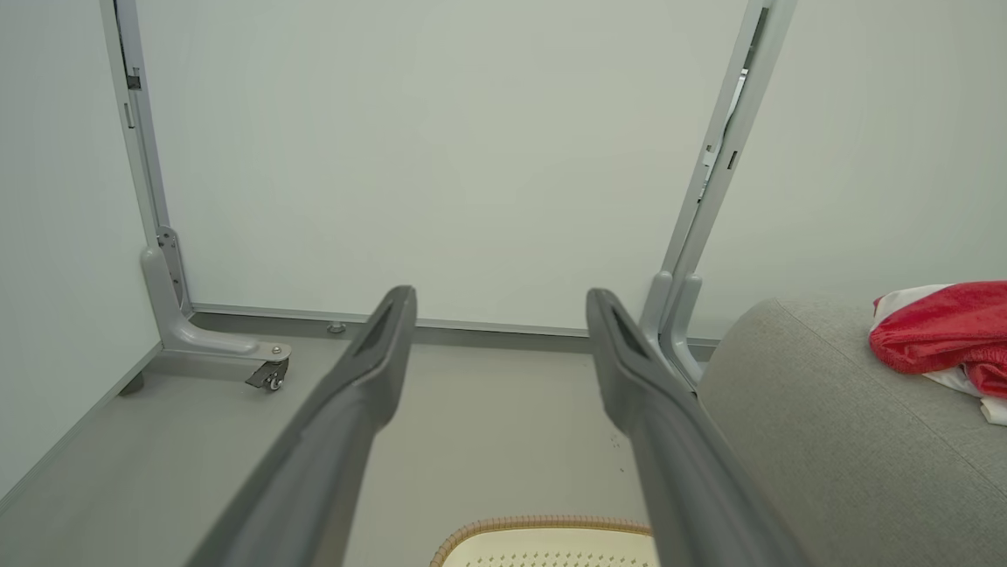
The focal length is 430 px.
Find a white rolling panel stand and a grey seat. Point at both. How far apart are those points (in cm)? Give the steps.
White rolling panel stand: pixel (431, 132), depth ≈ 72.4 cm
Grey seat: pixel (905, 485), depth ≈ 39.5 cm
Offset across the image ≈ 67.2 cm
Depth offset = 72.4 - 39.5 = 32.9 cm
Distance = √(offset across the image² + depth offset²) = √(67.2² + 32.9²) = 74.8 cm
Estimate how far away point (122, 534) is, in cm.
52.0
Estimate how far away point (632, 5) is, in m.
0.665
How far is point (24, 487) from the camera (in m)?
0.467
